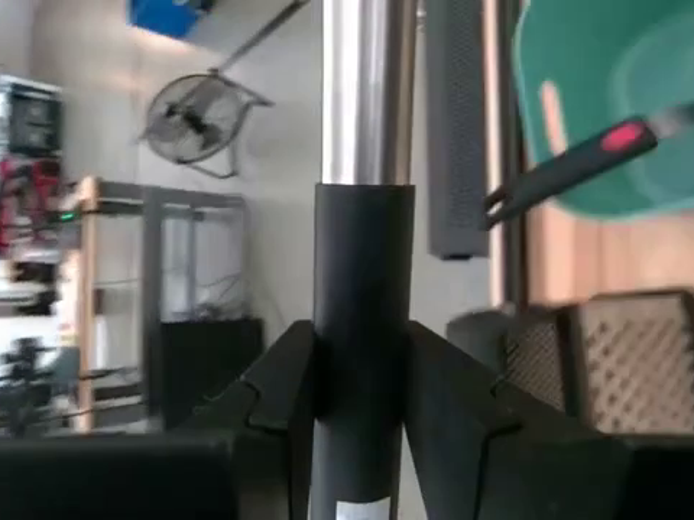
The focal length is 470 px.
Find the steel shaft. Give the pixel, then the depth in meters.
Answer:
(363, 87), 0.087 meters

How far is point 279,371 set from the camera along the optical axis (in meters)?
0.08

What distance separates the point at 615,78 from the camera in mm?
392

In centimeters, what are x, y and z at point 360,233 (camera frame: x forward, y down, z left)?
(8.9, -0.5, -0.2)

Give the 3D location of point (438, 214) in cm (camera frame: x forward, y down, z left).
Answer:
(75.6, -7.2, -14.4)

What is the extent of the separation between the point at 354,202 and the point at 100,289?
2.55m

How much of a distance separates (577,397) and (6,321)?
4.50 metres

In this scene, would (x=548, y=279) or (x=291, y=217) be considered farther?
(x=291, y=217)

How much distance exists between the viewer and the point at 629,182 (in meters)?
0.37

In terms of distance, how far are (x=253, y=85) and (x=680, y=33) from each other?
2.54 m

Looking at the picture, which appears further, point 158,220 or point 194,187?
point 194,187

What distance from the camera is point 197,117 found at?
8.210 ft

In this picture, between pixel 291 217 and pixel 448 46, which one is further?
pixel 291 217

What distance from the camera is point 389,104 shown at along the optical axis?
88 millimetres

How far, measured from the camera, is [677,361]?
1.069 ft

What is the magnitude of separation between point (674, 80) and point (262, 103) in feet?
7.96

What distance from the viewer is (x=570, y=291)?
0.43m

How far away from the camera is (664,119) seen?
1.012ft
